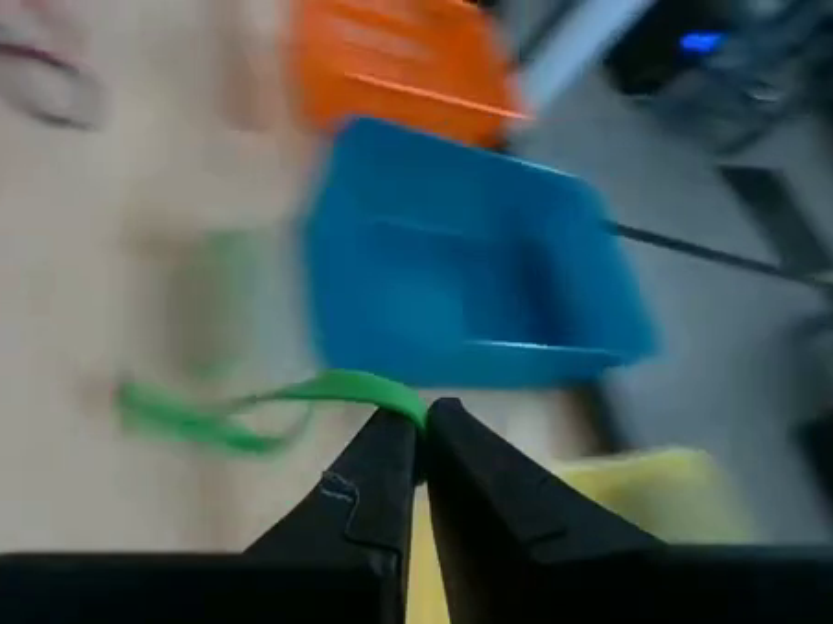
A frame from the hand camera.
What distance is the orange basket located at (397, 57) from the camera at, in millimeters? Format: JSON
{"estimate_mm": 453}
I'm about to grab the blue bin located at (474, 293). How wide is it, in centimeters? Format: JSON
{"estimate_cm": 19.5}
